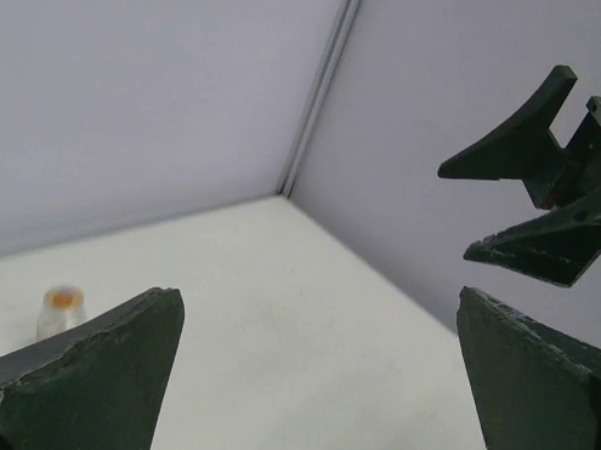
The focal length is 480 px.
depth to the spot at (580, 132) ... 35.4 cm
distance from the spot at (562, 21) to the spot at (429, 11) ... 21.6 cm
depth of the spot at (364, 403) ... 64.7 cm
Distance (the spot at (580, 132), the spot at (122, 269)) ... 61.5 cm
